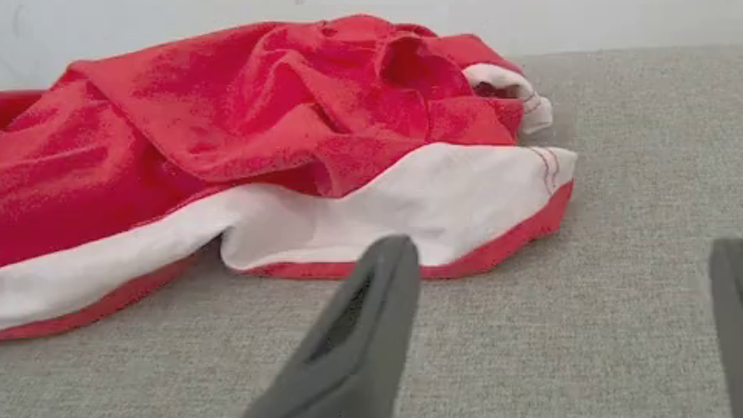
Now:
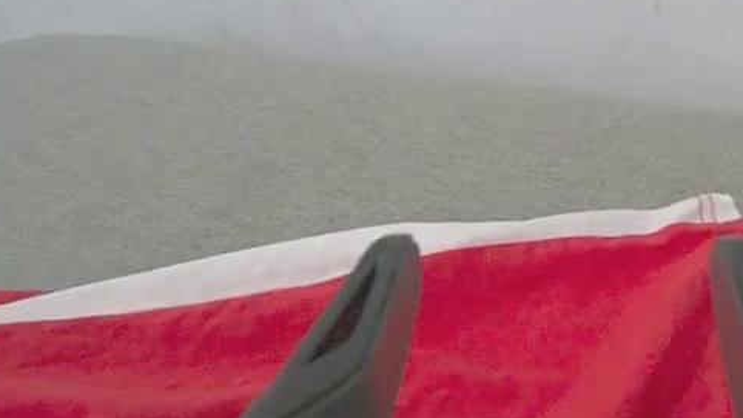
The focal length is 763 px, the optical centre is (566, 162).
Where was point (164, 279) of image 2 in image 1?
out of view
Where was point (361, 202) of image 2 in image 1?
out of view
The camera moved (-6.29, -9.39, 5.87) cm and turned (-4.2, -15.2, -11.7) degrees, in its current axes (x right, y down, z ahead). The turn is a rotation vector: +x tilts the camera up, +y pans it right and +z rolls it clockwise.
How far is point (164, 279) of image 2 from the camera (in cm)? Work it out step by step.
Match in image 1: out of view, so can't triangulate
Estimated depth ≈ 29.3 cm
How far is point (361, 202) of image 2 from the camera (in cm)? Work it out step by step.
Match in image 1: out of view, so can't triangulate
Estimated depth ≈ 35.6 cm
